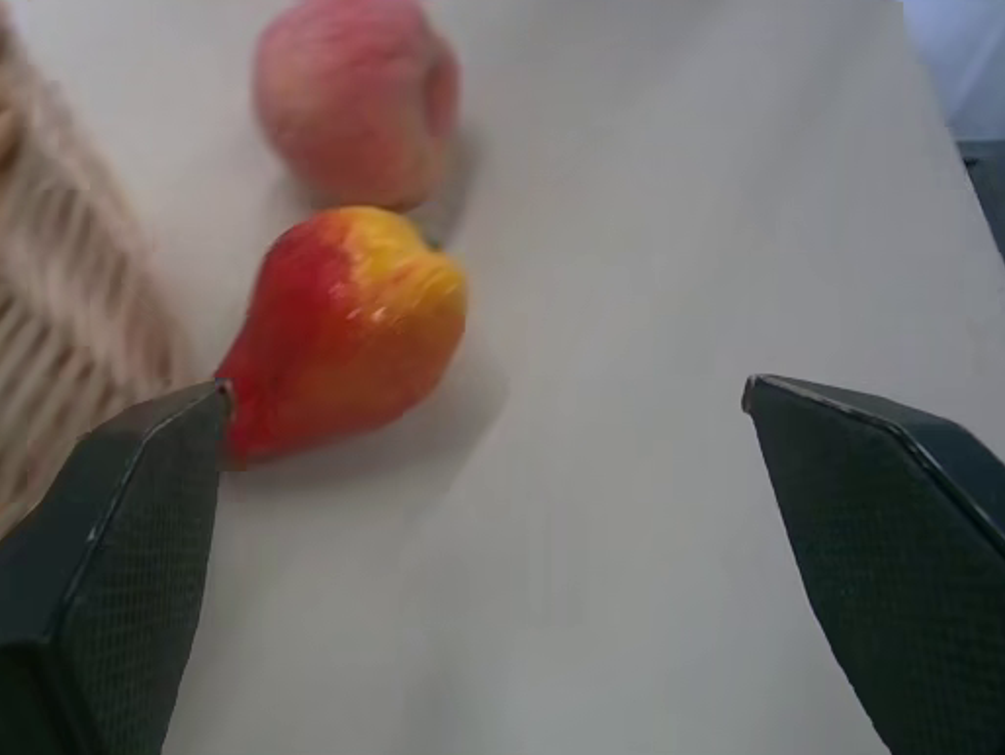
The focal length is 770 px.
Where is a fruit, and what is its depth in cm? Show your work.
Position in the image: (352, 331)
Edges: (227, 354), (464, 287)
Span in pixels = sqrt((464 - 227)^2 + (354 - 287)^2) = 246 px
Physical span: about 6.1 cm
Depth = focal length * physical span / span in pixels = 770 * 6.1 / 246 = 19.1 cm
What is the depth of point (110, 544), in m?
0.06
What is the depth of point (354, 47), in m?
0.21
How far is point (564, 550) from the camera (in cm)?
17.8
